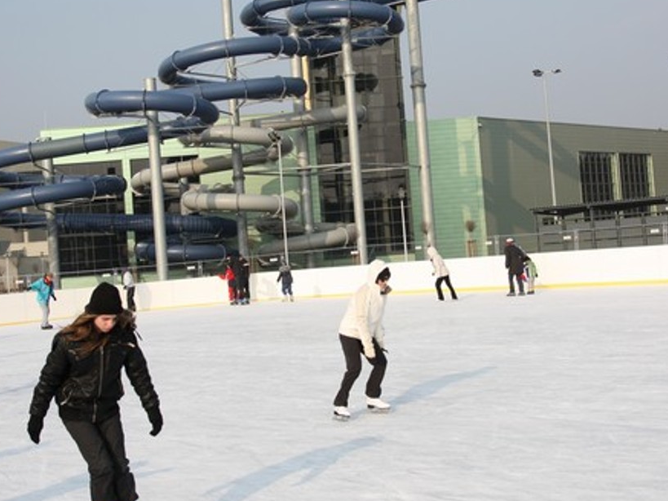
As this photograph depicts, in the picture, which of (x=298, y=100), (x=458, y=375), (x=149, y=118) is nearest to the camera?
(x=458, y=375)

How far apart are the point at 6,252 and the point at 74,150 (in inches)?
595

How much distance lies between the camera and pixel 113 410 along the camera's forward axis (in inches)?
196

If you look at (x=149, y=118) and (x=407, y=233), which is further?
(x=407, y=233)

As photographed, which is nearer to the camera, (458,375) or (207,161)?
(458,375)

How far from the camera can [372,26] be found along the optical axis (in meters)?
42.9

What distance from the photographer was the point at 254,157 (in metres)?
45.3

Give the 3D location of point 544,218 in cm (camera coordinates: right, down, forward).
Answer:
(1139, -174, 5310)

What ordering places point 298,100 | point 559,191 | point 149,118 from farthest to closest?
point 559,191, point 298,100, point 149,118

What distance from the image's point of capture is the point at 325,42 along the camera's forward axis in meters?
44.6

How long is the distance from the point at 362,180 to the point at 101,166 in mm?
14163

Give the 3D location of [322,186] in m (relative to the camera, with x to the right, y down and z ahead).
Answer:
(-0.58, -3.26, 50.25)

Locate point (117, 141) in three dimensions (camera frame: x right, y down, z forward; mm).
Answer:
(-8912, -4492, 40937)

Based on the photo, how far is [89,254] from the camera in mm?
50340

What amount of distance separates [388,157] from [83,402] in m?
45.8

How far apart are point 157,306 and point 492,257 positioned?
39.2ft

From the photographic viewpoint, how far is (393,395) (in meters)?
9.53

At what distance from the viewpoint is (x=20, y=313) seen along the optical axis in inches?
1255

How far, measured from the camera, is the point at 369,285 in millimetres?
8073

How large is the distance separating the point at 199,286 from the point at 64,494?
28.5 meters

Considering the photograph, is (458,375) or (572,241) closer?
(458,375)

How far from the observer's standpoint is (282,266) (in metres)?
32.1

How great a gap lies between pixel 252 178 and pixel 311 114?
7.02 m
